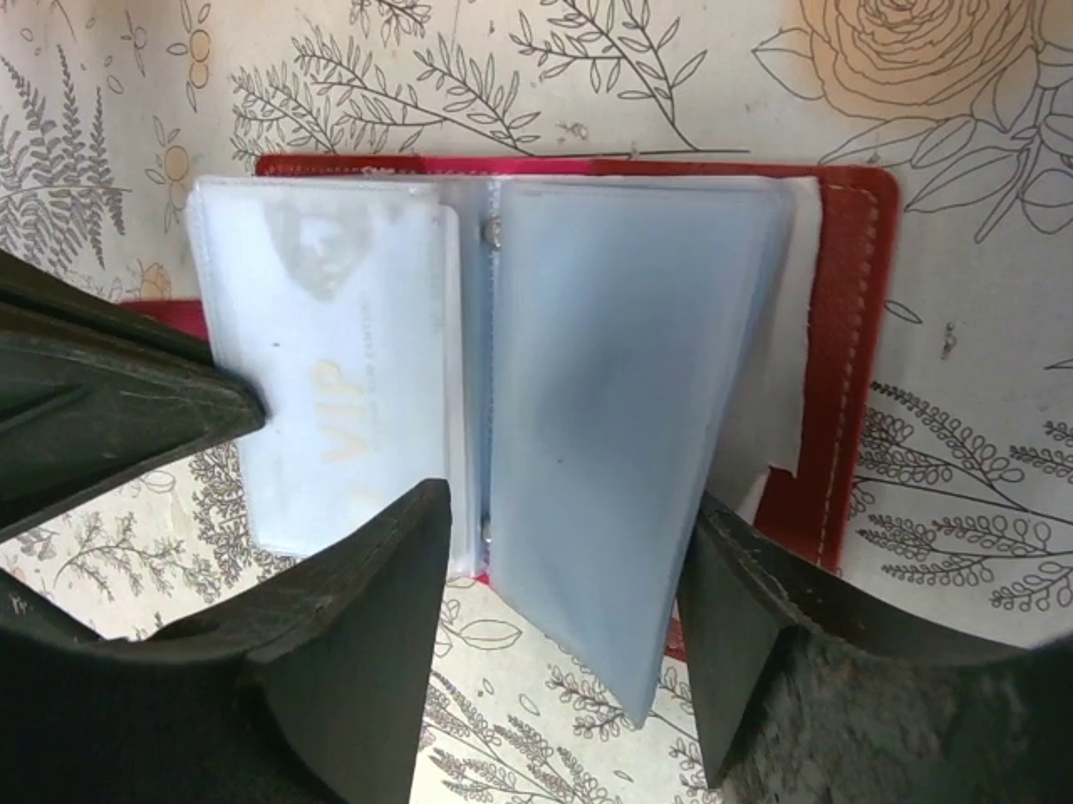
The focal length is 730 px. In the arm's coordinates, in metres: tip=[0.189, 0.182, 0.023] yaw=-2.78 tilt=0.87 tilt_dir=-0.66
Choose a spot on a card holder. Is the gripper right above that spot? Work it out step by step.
Card holder: pixel (850, 335)
Spot straight below the gripper: (566, 495)
Offset right in the picture ≈ 0.051 m
Offset up in the picture ≈ 0.034 m
Picture right, in the arm's axes = (cos(yaw), sin(yaw)) = (cos(-2.78), sin(-2.78)) = (-0.935, -0.354)
Picture up, in the arm's axes = (-sin(yaw), cos(yaw)) = (0.354, -0.935)
Move = offset right × picture right + offset up × picture up = 0.051 × (-0.935, -0.354) + 0.034 × (0.354, -0.935) = (-0.036, -0.050) m
Goal = tip + move = (0.189, 0.182) + (-0.036, -0.050) = (0.153, 0.132) m
Distance to move = √((-0.036)² + (-0.050)²) = 0.062 m
Lined up (within 0.02 m)? 0.062 ≥ 0.02, so no
